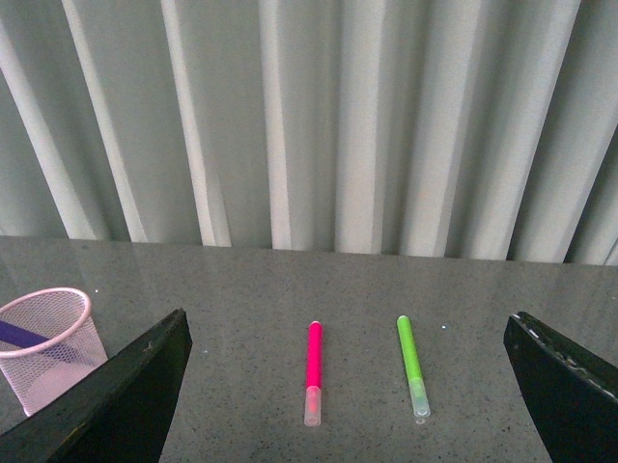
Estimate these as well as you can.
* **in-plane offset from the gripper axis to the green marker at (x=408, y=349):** 10 centimetres to the right; 26 centimetres down.
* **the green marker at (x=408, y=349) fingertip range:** 37 centimetres.
